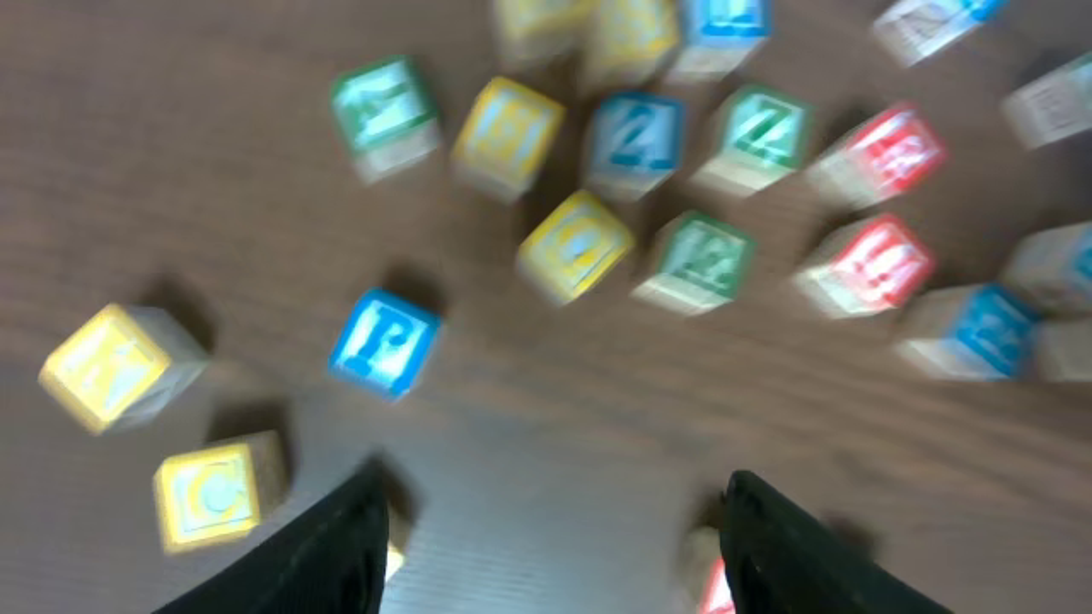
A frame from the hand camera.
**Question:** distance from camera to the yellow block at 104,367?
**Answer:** 19.1 centimeters

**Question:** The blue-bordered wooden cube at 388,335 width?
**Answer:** 3.1 centimeters

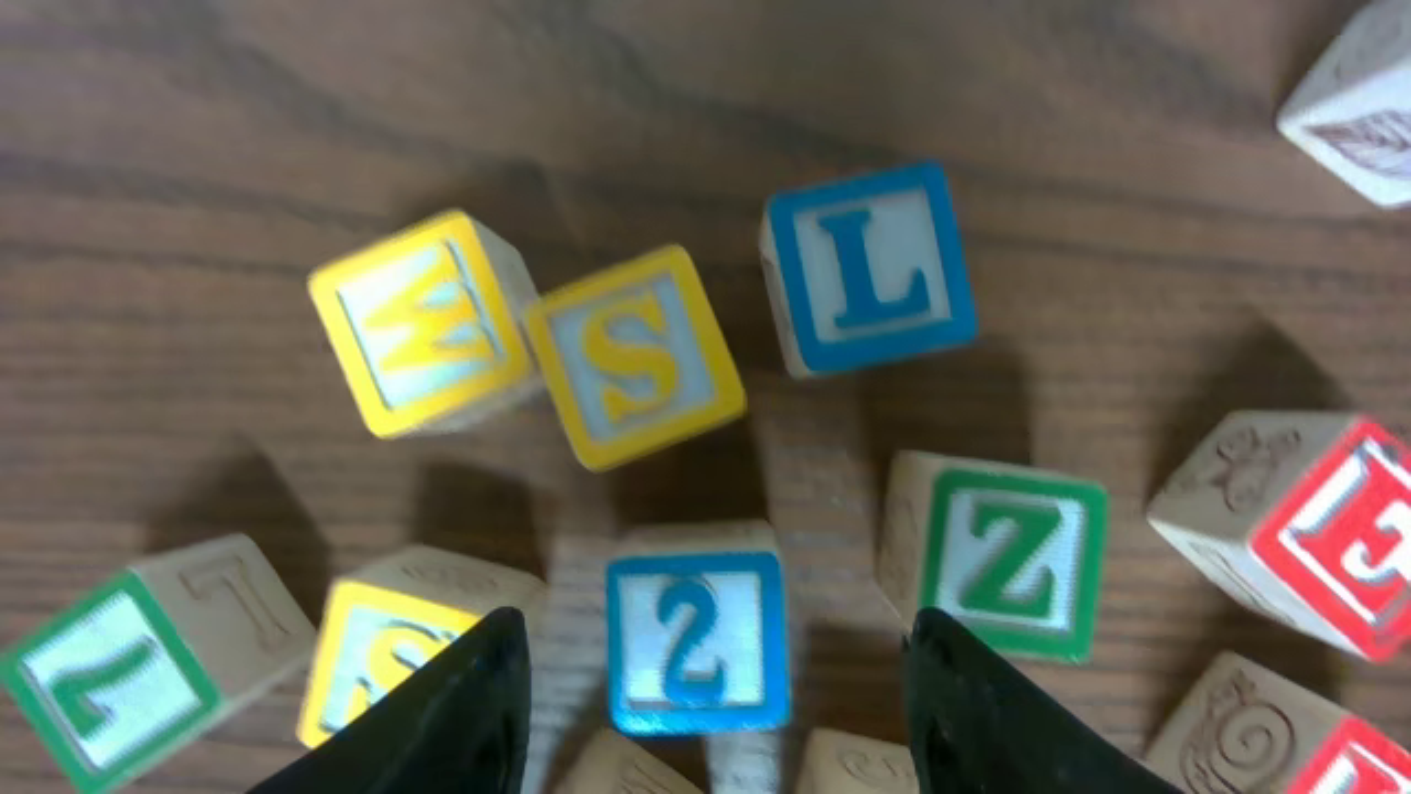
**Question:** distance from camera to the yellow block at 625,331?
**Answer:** 12.0 centimeters

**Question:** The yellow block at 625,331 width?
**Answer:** 3.0 centimeters

